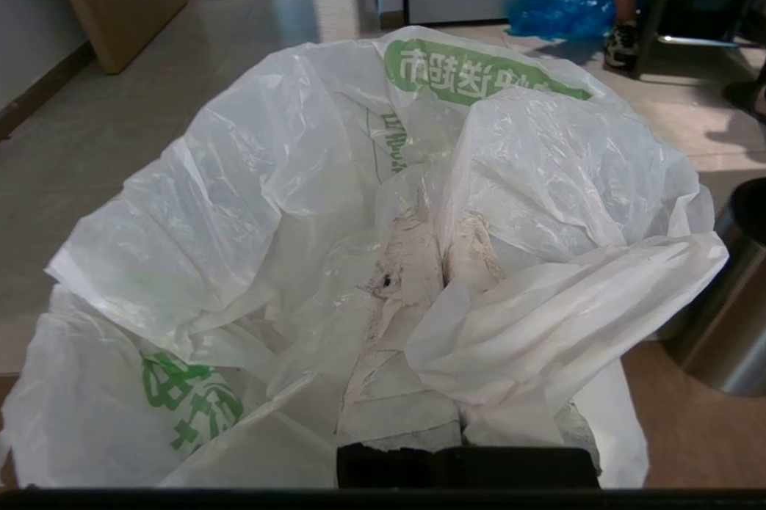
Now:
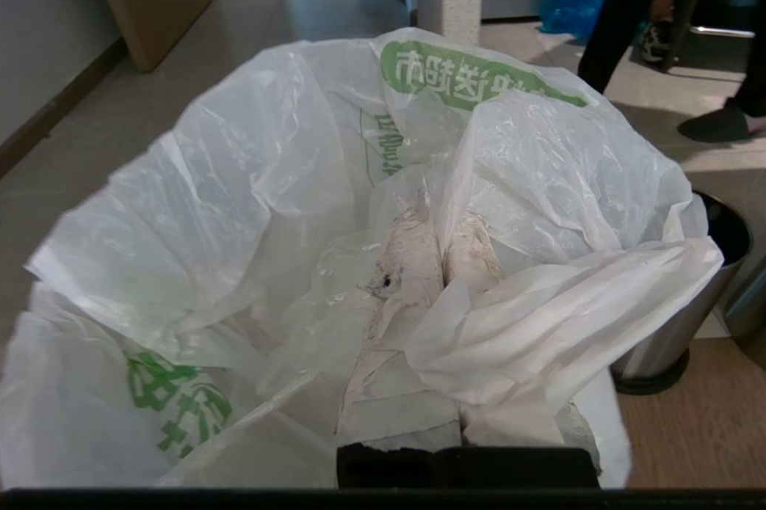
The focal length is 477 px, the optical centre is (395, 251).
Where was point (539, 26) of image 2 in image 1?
[507, 29]
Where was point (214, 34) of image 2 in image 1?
[186, 35]
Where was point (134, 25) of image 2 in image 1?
[100, 27]
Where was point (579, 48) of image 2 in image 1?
[545, 52]
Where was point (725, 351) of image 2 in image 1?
[650, 354]
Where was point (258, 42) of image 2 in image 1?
[229, 44]
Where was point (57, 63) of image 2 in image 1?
[21, 64]
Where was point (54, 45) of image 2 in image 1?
[18, 47]
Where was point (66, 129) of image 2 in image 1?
[28, 131]
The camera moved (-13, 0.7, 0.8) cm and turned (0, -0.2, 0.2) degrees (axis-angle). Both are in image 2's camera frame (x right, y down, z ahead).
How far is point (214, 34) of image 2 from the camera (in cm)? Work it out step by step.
Match in image 1: (186, 35)
Lens distortion: small
Corrected for the turn = (186, 35) rotated by (0, 0.2, -0.2) degrees = (187, 36)
Shift in x = 187 − 214 = -27 px
Pixels from centre = 187 − 395 = -208 px
Depth = (focal length × move right − pixels from centre × move ahead) / shift = (477 × (-13) − (-208) × 0.8) / (-27) = (-6201 − (-166.4)) / (-27) = -6034.6 / (-27) = 223.5 cm
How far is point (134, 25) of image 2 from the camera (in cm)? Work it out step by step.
Match in image 1: (100, 27)
Lens distortion: small
Corrected for the turn = (100, 27) rotated by (0, 0.2, -0.2) degrees = (102, 29)
Shift in x = 102 − 134 = -32 px
Pixels from centre = 102 − 395 = -293 px
Depth = (focal length × move right − pixels from centre × move ahead) / shift = (477 × (-13) − (-293) × 0.8) / (-32) = (-6201 − (-234.4)) / (-32) = -5966.6 / (-32) = 186.5 cm
